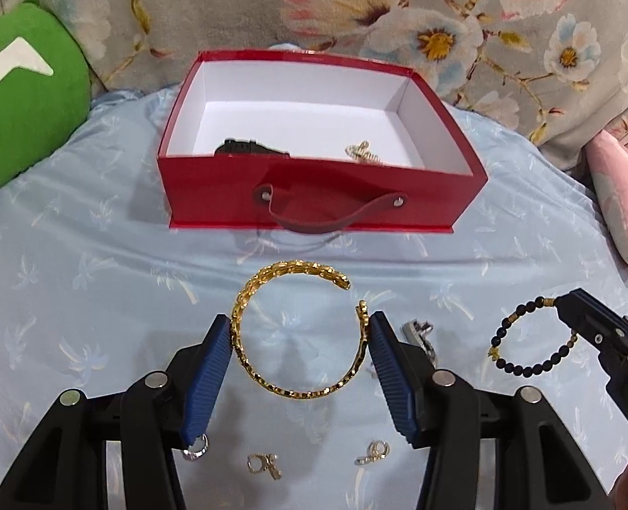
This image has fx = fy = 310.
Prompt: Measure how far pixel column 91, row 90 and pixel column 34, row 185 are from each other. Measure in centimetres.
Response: 22.7

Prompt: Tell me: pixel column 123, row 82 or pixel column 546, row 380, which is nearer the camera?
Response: pixel column 546, row 380

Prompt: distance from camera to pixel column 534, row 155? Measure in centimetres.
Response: 51.5

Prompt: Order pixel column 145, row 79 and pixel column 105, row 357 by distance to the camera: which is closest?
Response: pixel column 105, row 357

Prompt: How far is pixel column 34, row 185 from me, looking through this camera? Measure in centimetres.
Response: 28.8

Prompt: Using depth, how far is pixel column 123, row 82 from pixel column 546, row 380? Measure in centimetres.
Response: 74.7

